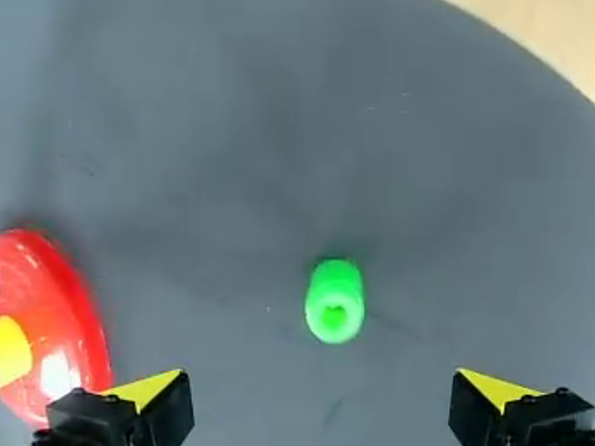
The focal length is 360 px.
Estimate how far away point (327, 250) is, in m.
0.192
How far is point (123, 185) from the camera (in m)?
0.191
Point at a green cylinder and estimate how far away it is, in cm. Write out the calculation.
Position in the image: (334, 301)
Opposite edges: (305, 301), (365, 301)
Span in pixels = 365 - 305 = 60 px
Physical span ≈ 2.4 cm
Depth = focal length * physical span / span in pixels = 360 * 2.4 / 60 = 14.4 cm
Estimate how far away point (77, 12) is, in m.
0.172
